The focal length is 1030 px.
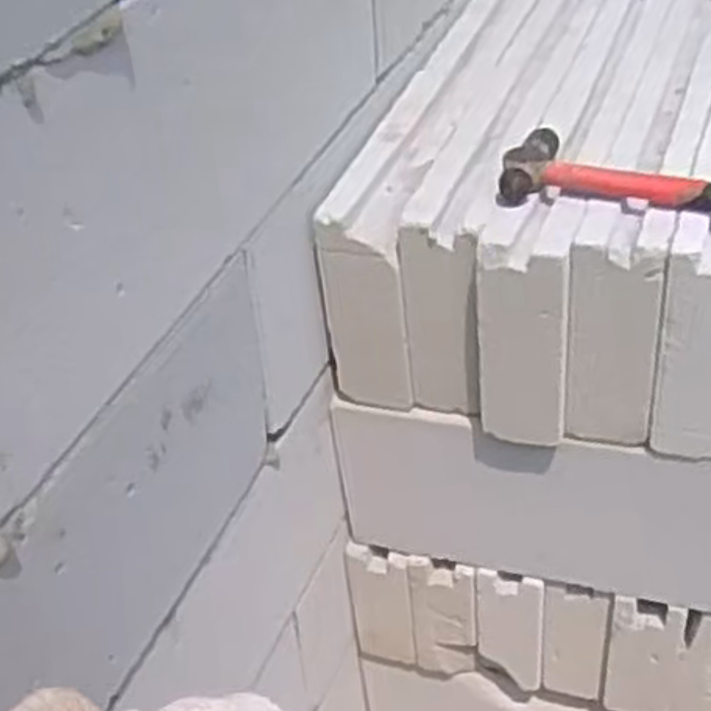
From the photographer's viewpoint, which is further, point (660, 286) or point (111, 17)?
point (660, 286)

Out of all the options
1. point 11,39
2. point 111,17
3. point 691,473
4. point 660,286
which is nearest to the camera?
point 11,39

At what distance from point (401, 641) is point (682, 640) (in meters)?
0.33

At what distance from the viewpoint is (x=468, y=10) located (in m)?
1.15

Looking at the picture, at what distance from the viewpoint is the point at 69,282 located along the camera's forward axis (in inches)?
23.59

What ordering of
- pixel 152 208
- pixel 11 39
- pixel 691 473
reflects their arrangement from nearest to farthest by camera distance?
pixel 11 39 < pixel 152 208 < pixel 691 473

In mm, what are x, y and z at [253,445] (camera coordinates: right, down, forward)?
(-85, 76, 864)

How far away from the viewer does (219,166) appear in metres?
0.73

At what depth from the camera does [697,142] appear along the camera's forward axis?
91.1 centimetres

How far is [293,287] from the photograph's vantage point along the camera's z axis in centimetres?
88.4

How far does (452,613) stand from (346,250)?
1.480 ft

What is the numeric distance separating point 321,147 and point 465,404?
0.26 meters

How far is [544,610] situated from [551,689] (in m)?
0.14

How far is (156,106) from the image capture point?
0.65 m

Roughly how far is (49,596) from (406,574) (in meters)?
0.55

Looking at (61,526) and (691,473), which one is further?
(691,473)

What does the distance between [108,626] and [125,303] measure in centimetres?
21.9

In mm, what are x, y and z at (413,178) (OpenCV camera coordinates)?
(52, -150, 917)

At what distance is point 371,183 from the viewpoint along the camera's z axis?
91.3cm

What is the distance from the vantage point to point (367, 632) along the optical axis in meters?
1.21

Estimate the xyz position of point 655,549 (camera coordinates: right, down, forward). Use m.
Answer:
(0.290, 0.187, 0.968)

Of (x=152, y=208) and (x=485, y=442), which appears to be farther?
(x=485, y=442)

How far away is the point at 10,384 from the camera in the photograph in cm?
56.1
